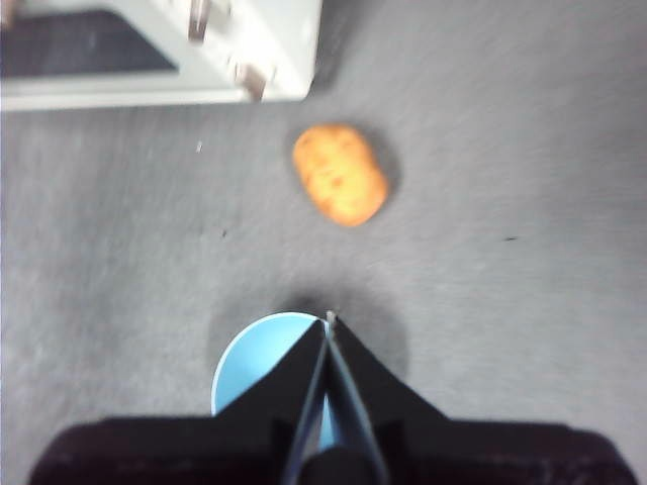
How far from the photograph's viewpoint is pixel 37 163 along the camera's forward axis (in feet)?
1.643

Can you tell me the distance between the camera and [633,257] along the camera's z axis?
33.2 cm

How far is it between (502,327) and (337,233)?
0.500 feet

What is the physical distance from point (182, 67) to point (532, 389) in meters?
0.371

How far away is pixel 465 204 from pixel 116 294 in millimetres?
334

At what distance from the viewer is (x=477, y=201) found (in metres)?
0.369

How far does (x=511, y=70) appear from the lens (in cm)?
38.2

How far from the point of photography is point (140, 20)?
1.029ft

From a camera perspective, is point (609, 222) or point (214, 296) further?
point (214, 296)

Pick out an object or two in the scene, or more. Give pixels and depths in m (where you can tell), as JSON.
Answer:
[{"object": "potato", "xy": [342, 173], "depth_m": 0.345}, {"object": "Toshiba toaster oven", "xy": [201, 62], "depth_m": 0.361}, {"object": "blue bowl", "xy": [264, 366]}, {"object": "table", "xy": [526, 303], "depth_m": 0.344}]

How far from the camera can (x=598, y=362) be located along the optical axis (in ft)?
1.066

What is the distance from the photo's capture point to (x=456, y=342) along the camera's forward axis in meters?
0.352

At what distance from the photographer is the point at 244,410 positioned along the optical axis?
8.0 cm

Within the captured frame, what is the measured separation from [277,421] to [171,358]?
0.384m

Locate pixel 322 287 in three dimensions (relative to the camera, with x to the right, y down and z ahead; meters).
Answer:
(-0.007, 0.040, 0.390)

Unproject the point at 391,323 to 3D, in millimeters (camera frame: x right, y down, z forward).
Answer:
(49, 67, 368)

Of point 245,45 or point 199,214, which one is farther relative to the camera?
point 199,214

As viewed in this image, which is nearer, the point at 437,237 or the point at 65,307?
the point at 437,237
